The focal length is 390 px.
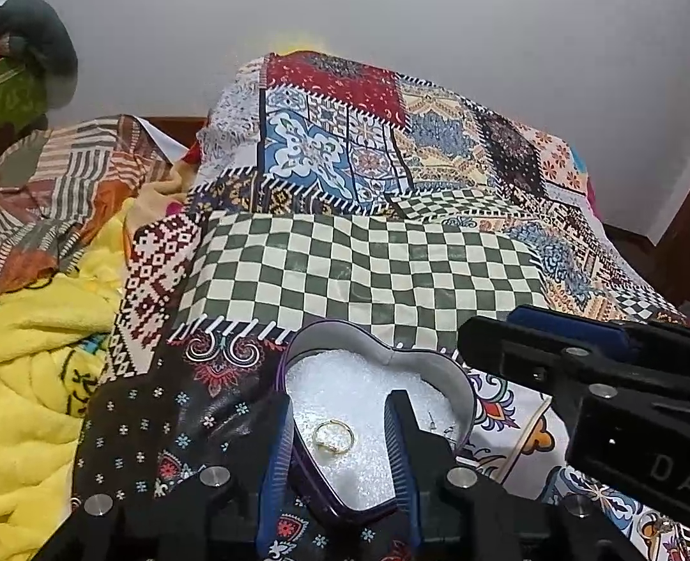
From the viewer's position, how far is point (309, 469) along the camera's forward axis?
0.15 metres

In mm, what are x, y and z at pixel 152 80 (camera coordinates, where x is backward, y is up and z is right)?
(-1166, 736, -689)

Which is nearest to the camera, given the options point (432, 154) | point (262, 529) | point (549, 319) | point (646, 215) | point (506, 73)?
point (262, 529)

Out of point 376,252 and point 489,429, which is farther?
point 376,252

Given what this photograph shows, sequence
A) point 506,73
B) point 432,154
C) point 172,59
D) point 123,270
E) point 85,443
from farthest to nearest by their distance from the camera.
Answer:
1. point 506,73
2. point 172,59
3. point 432,154
4. point 123,270
5. point 85,443

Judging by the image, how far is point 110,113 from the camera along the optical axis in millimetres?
1220

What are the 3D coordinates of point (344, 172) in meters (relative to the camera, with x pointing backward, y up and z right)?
(-0.500, 0.141, 0.000)

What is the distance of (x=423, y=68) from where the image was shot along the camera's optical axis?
4.133 feet

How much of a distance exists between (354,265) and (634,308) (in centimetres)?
34.8

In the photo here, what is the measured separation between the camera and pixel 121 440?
18.3 cm

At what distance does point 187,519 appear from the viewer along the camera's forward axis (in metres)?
0.06

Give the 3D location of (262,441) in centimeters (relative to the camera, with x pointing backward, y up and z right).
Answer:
(-9.3, -4.1, -2.1)

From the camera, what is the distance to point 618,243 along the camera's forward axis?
6.061 ft

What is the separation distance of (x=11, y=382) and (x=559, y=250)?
473mm

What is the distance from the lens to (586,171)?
741 mm

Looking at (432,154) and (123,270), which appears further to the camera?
(432,154)

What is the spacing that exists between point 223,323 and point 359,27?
128.9 centimetres

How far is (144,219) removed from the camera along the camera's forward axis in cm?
39.6

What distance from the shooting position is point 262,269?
243mm

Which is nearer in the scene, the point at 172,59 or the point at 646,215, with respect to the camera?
the point at 172,59

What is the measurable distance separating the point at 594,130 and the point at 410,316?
1.76 metres

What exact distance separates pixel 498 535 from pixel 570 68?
1.73m

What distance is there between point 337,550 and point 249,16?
1.41 meters
